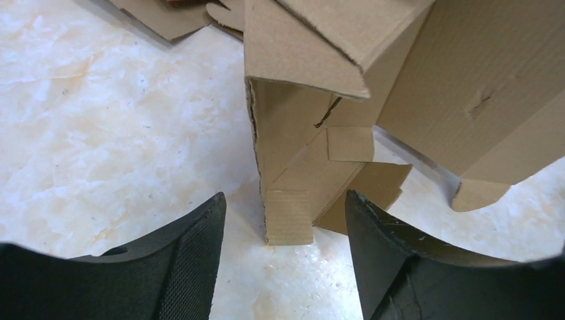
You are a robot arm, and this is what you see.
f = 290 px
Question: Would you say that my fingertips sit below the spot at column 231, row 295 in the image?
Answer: no

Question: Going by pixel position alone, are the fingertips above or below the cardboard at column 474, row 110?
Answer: below

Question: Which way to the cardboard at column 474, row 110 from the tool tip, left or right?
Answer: right

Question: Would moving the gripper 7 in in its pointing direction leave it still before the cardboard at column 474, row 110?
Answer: no

